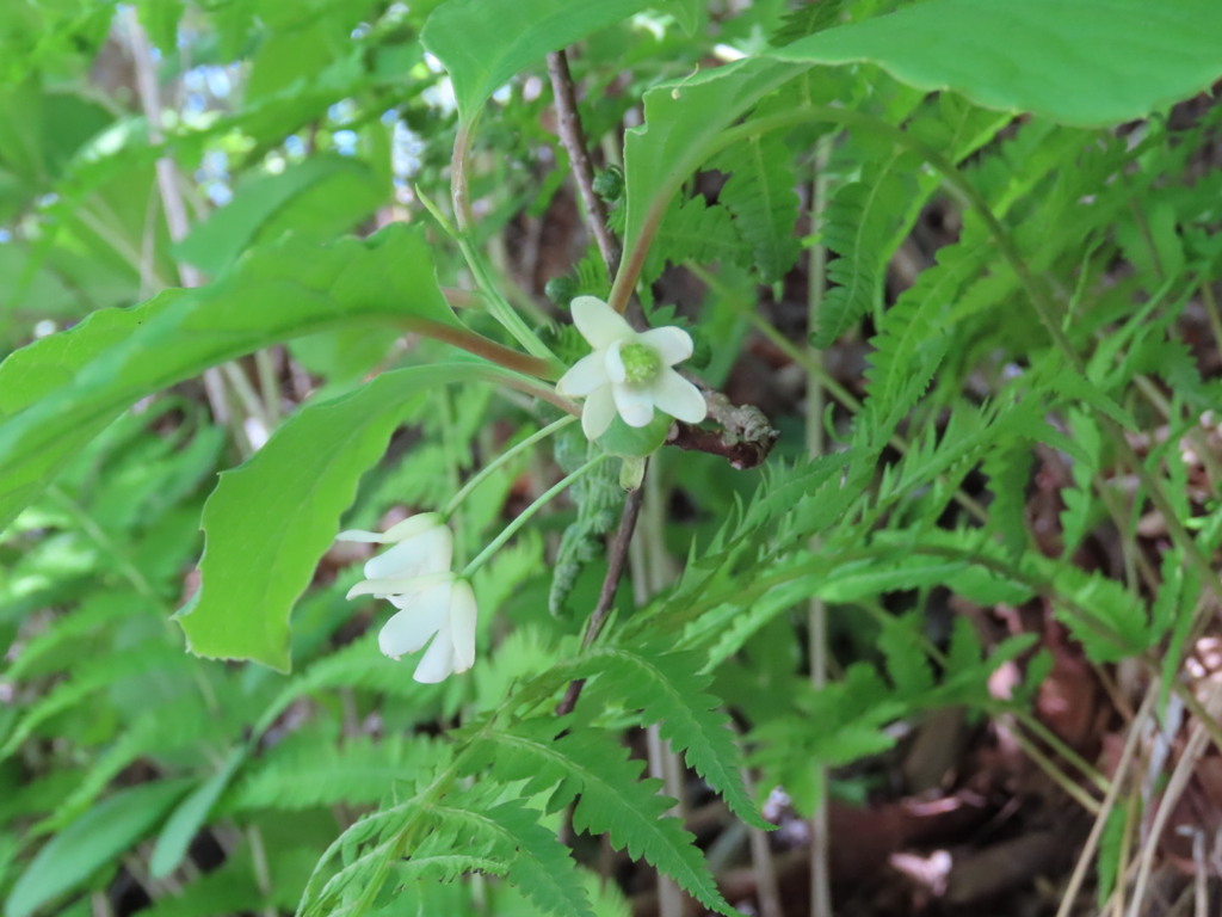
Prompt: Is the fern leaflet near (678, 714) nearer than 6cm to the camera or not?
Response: no

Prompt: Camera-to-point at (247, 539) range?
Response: 15.7cm

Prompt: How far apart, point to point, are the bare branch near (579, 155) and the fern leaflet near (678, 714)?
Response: 6.8cm

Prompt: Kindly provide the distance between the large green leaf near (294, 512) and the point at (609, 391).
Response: 3.8cm

